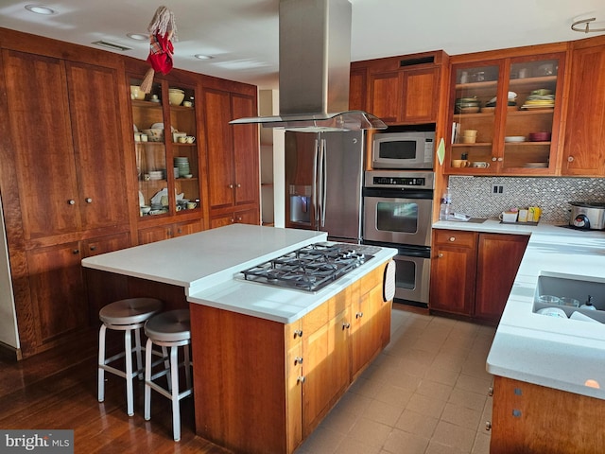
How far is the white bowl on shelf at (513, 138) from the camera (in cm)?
361.7
